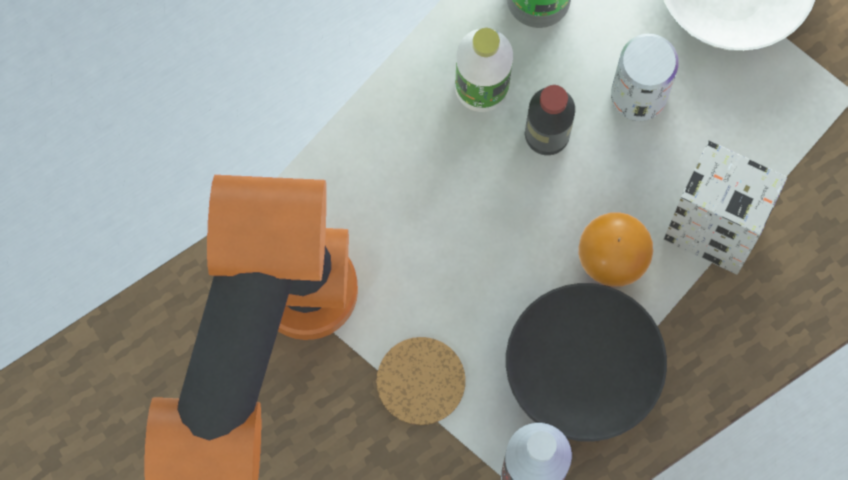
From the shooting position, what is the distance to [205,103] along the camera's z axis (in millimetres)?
3621

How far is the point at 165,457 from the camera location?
2.004 m

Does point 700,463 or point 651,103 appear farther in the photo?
point 700,463

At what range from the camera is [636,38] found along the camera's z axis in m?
2.543

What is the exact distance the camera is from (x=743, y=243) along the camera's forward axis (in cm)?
248.2

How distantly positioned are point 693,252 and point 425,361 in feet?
1.083

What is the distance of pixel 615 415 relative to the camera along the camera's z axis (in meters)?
2.543

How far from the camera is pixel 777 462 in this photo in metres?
3.479

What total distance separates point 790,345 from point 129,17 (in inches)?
57.98

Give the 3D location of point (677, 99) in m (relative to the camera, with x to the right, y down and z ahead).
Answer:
(0.294, -0.163, 2.652)

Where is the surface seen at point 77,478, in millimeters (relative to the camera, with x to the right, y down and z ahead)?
(-385, 265, 2538)

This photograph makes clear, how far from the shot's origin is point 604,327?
101.43 inches

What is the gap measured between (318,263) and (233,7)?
1793 millimetres

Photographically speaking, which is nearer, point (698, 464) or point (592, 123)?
point (592, 123)

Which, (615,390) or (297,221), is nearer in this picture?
(297,221)

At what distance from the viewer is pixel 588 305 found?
2572mm

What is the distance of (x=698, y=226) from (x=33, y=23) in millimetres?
1514
